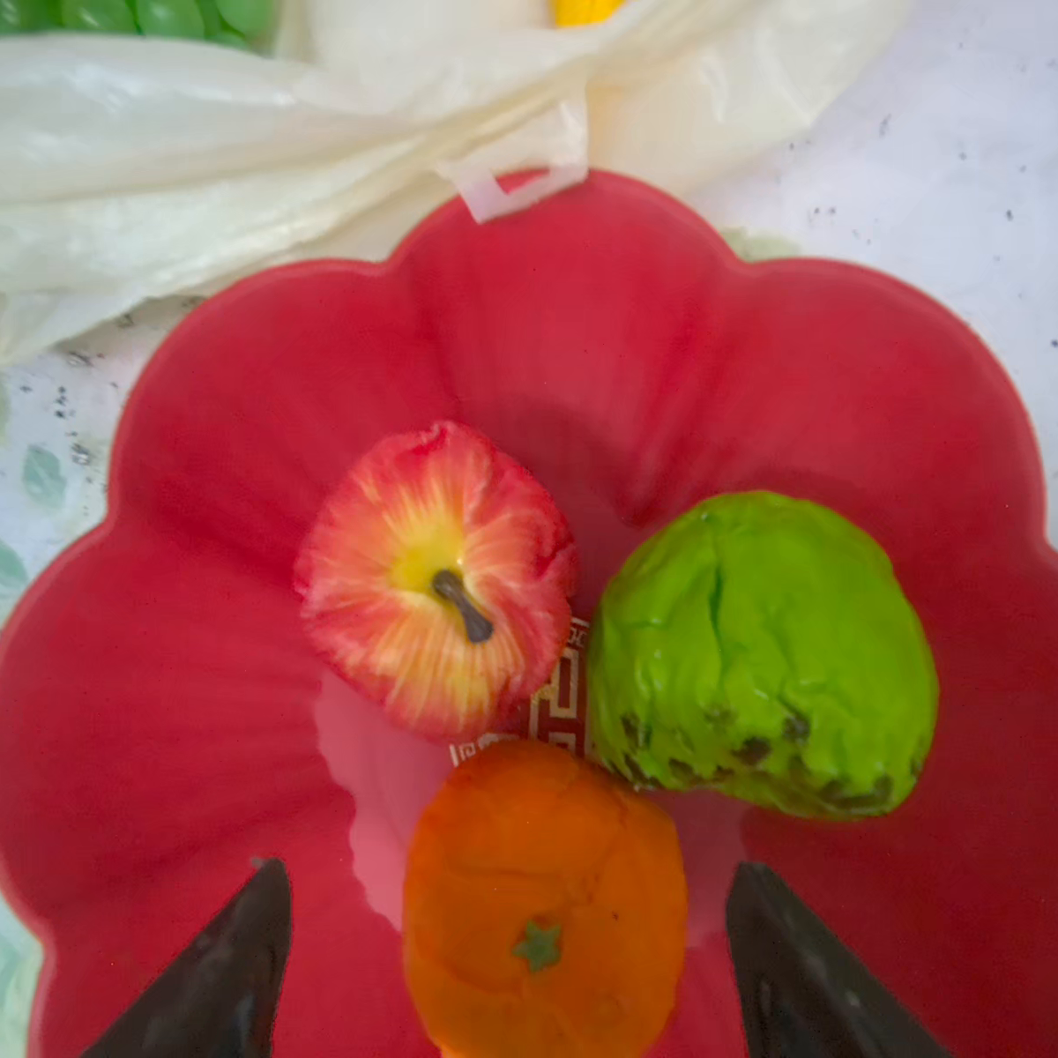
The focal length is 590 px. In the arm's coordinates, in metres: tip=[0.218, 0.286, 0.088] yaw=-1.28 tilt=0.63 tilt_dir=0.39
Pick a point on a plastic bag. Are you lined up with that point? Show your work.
Plastic bag: at (12, 185)
Where the gripper would land, going straight down: (513, 849)
Error right in the image ≈ -0.111 m
Error up in the image ≈ 0.135 m
Image right, in the arm's axes = (cos(yaw), sin(yaw)) = (cos(-1.28), sin(-1.28)) = (0.287, -0.958)
Image up, in the arm's axes = (-sin(yaw), cos(yaw)) = (0.958, 0.287)
Move = error right * image right + error up * image up = -0.111 * (0.287, -0.958) + 0.135 * (0.958, 0.287) = (0.097, 0.145) m
Target = tip + move = (0.218, 0.286) + (0.097, 0.145) = (0.315, 0.431) m
Length of the move = sqrt(0.097^2 + 0.145^2) = 0.174 m
Lined up (within 0.02 m)? 0.174 >= 0.02, so no
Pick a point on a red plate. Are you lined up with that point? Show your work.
Red plate: at (665, 372)
Where the gripper would land, going straight down: (513, 849)
Error right in the image ≈ 0.041 m
Error up in the image ≈ 0.109 m
Image right, in the arm's axes = (cos(yaw), sin(yaw)) = (cos(-1.28), sin(-1.28)) = (0.287, -0.958)
Image up, in the arm's axes = (-sin(yaw), cos(yaw)) = (0.958, 0.287)
Move = error right * image right + error up * image up = 0.041 * (0.287, -0.958) + 0.109 * (0.958, 0.287) = (0.116, -0.008) m
Target = tip + move = (0.218, 0.286) + (0.116, -0.008) = (0.334, 0.278) m
Length of the move = sqrt(0.116^2 + (-0.008)^2) = 0.116 m
Lined up (within 0.02 m)? 0.116 >= 0.02, so no
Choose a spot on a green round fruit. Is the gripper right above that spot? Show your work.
Green round fruit: at (759, 659)
Where the gripper would land, going straight down: (513, 849)
Error right in the image ≈ 0.045 m
Error up in the image ≈ 0.036 m
Image right, in the arm's axes = (cos(yaw), sin(yaw)) = (cos(-1.28), sin(-1.28)) = (0.287, -0.958)
Image up, in the arm's axes = (-sin(yaw), cos(yaw)) = (0.958, 0.287)
Move = error right * image right + error up * image up = 0.045 * (0.287, -0.958) + 0.036 * (0.958, 0.287) = (0.047, -0.033) m
Target = tip + move = (0.218, 0.286) + (0.047, -0.033) = (0.265, 0.253) m
Length of the move = sqrt(0.047^2 + (-0.033)^2) = 0.057 m
Lined up (within 0.02 m)? 0.057 >= 0.02, so no
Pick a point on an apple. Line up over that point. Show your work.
Apple: at (435, 556)
Where the gripper would land, going straight down: (513, 849)
Error right in the image ≈ -0.015 m
Error up in the image ≈ 0.055 m
Image right, in the arm's axes = (cos(yaw), sin(yaw)) = (cos(-1.28), sin(-1.28)) = (0.287, -0.958)
Image up, in the arm's axes = (-sin(yaw), cos(yaw)) = (0.958, 0.287)
Move = error right * image right + error up * image up = -0.015 * (0.287, -0.958) + 0.055 * (0.958, 0.287) = (0.048, 0.030) m
Target = tip + move = (0.218, 0.286) + (0.048, 0.030) = (0.266, 0.316) m
Length of the move = sqrt(0.048^2 + 0.030^2) = 0.057 m
Already lined up (within 0.02 m)? 0.057 >= 0.02, so no
